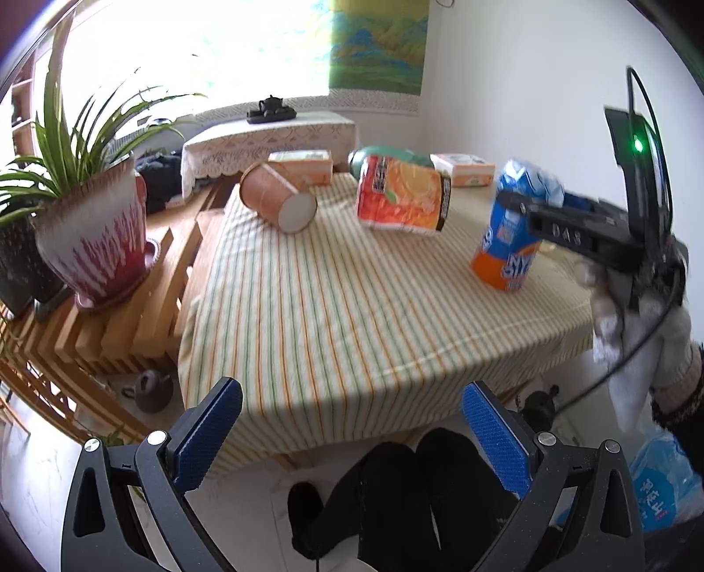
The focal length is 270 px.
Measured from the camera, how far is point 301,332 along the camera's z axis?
8.01 inches

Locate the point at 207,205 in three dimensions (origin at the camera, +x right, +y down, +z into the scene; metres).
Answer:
(-0.689, -0.442, 1.091)

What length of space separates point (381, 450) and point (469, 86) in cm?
175.7

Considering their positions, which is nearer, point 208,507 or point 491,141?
point 208,507

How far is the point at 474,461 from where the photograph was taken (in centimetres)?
35.3

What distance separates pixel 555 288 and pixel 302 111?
68.63 inches

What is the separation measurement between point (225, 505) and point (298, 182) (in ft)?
3.039

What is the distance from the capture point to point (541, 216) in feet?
0.466

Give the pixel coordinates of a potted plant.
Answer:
(88, 229)

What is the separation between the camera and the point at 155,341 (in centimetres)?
21.8

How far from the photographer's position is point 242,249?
0.916ft

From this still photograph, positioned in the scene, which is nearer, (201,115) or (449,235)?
(449,235)

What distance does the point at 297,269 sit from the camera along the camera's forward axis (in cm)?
25.8

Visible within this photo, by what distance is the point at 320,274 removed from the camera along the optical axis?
254mm

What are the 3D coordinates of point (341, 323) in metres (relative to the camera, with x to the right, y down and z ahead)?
(-0.009, 0.019, 0.213)

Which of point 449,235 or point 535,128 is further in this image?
point 535,128

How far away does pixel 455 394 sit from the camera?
0.212 meters

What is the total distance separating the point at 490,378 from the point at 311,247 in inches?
8.75
